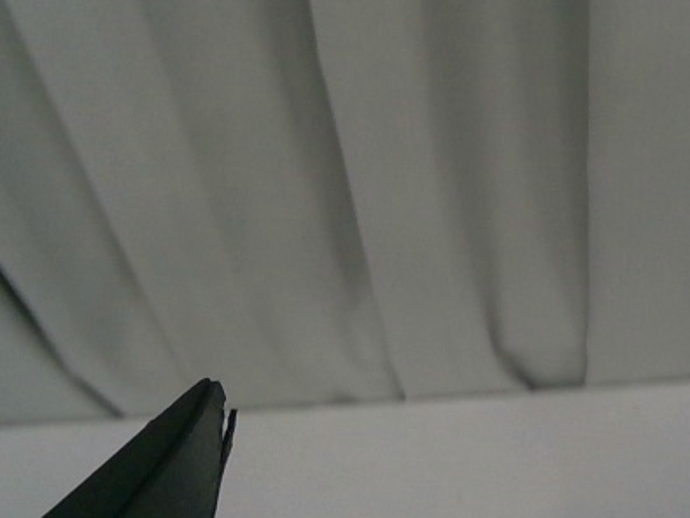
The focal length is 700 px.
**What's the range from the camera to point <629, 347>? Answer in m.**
Its depth is about 0.418 meters.

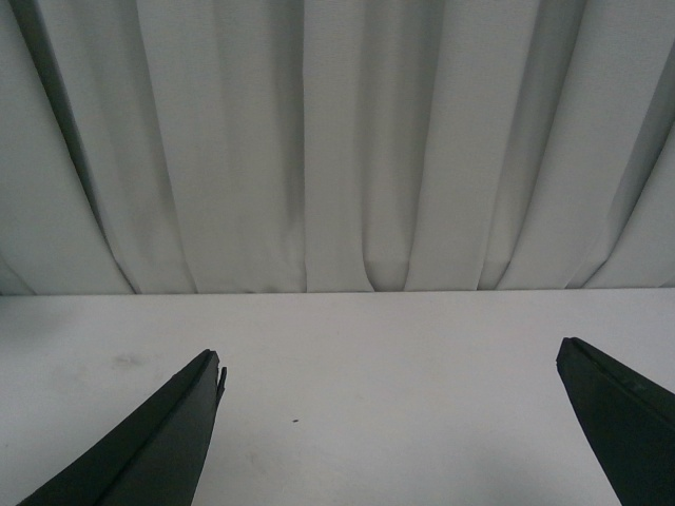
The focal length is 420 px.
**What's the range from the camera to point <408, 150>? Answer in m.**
Its depth is about 0.417 meters.

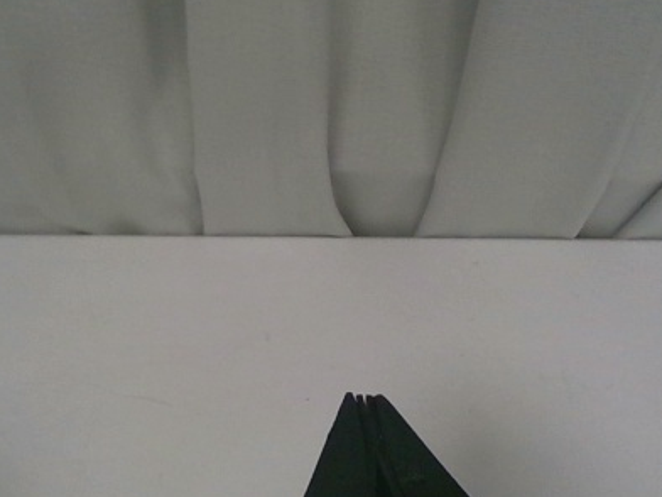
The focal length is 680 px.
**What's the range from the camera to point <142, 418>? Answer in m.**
Its depth is about 0.298 meters.

